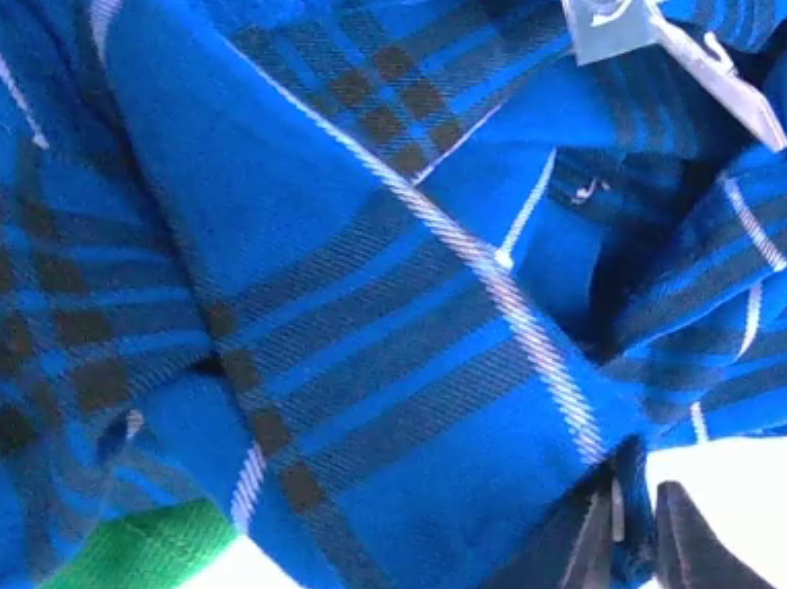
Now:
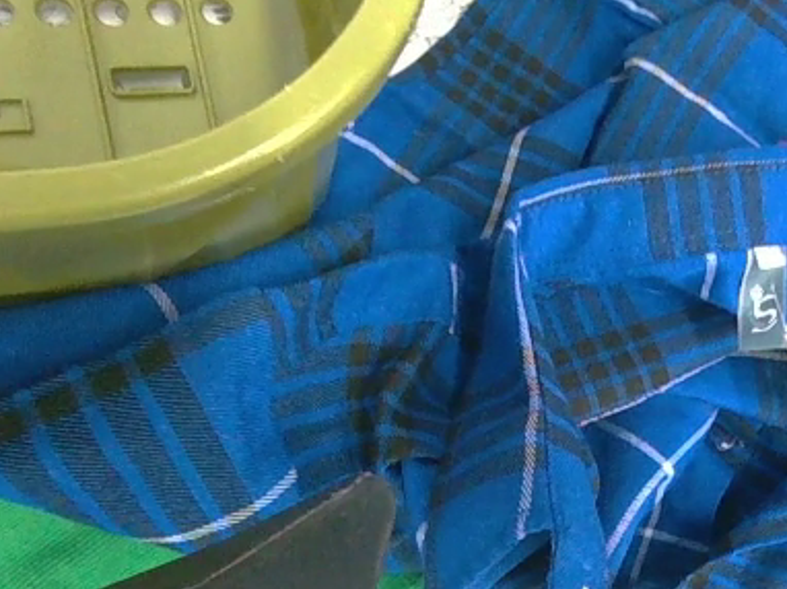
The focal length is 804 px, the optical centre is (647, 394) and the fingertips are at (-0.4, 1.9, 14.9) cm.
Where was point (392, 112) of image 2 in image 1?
out of view
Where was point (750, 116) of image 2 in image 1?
out of view
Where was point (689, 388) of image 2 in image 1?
[498, 130]
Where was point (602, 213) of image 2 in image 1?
out of view
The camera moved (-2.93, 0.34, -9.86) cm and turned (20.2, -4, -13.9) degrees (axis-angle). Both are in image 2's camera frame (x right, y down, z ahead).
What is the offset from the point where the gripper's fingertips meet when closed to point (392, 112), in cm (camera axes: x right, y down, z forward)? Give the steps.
Match in image 1: out of view, so can't triangulate
Depth by eye ≈ 30.8 cm
Right of the camera ≈ -9.9 cm
Down from the camera ≈ -10.9 cm
From the fingertips = (right, down, depth) - fingertips = (-9.9, -10.9, 30.8) - (-0.4, 1.9, 14.9) = (-9.5, -12.8, 15.9) cm
Between the fingers? no
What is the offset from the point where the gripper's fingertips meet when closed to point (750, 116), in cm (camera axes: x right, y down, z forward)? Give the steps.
Match in image 1: out of view, so can't triangulate
Depth by eye ≈ 31.8 cm
Right of the camera = (x - centre x) * depth / focal length = (750 - 647) * 31.8 / 804 = 4.1 cm
Down from the camera = (y - centre y) * depth / focal length = (116 - 394) * 31.8 / 804 = -11.0 cm
From the fingertips = (right, down, depth) - fingertips = (4.1, -11.0, 31.8) - (-0.4, 1.9, 14.9) = (4.5, -12.9, 16.9) cm
Between the fingers? no
